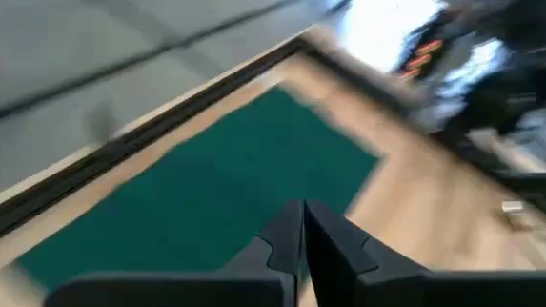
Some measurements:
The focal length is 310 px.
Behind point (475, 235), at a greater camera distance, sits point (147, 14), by 156.9 cm.
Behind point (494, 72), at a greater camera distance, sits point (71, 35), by 118.8 cm.
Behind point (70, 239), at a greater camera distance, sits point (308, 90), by 27.7 cm.
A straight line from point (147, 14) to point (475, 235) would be 218.6 cm long.
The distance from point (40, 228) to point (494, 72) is 66.9 cm.
